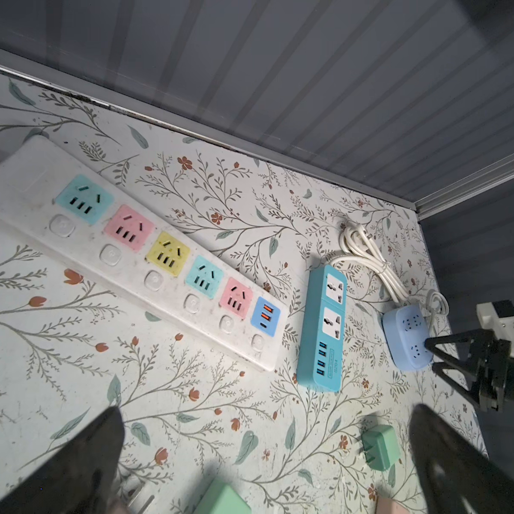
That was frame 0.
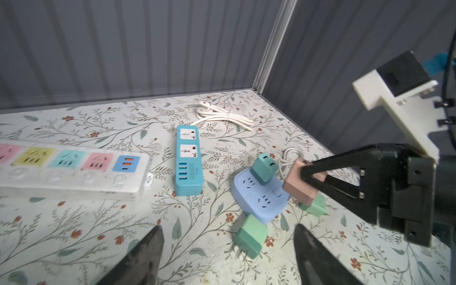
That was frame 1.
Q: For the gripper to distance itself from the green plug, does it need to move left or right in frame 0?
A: Left
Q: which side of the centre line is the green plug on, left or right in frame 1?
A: Right
